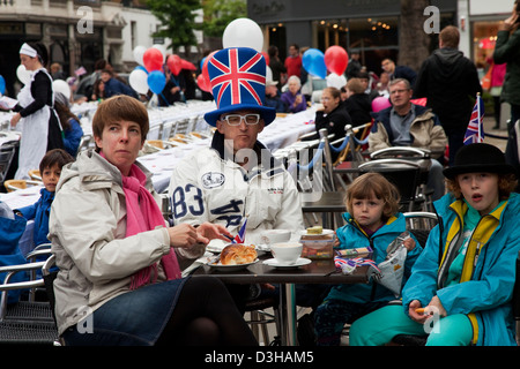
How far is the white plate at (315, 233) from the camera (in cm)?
359.5
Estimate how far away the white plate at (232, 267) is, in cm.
329.5
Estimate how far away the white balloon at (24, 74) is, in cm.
1410.2
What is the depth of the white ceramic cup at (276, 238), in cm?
361.1
